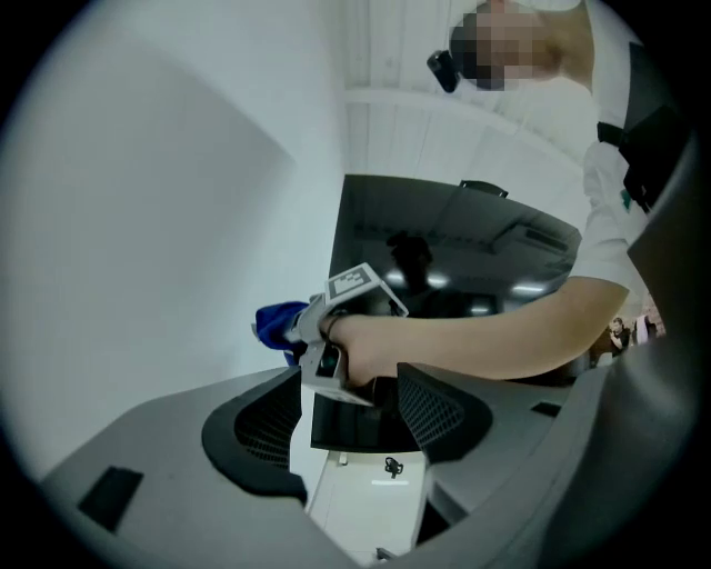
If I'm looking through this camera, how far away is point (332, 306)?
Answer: 0.171 meters
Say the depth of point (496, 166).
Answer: 1.260 meters
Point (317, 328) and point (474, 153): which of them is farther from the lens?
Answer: point (474, 153)
